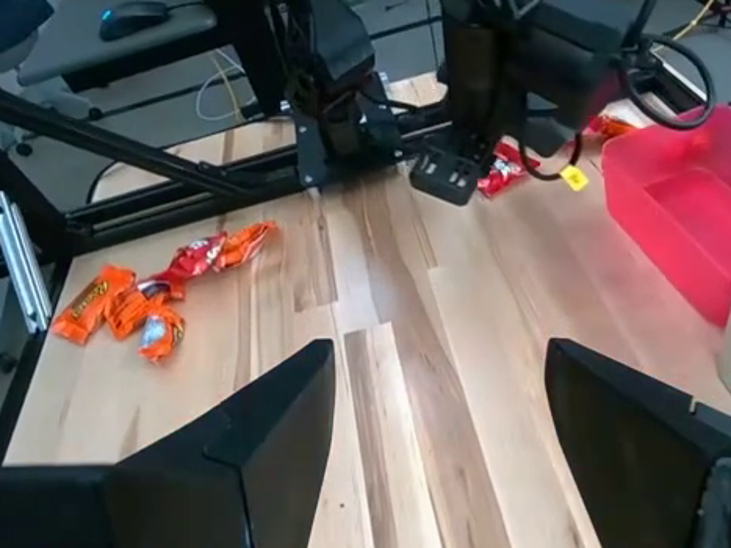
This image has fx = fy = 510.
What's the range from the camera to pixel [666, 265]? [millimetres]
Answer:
403
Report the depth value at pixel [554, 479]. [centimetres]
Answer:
33.5
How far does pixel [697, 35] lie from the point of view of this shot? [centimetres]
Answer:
203.3
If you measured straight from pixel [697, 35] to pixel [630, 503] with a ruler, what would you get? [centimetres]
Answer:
261.3
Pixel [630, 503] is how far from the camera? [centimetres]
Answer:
7.2
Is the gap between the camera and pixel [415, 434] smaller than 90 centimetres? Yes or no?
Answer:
yes
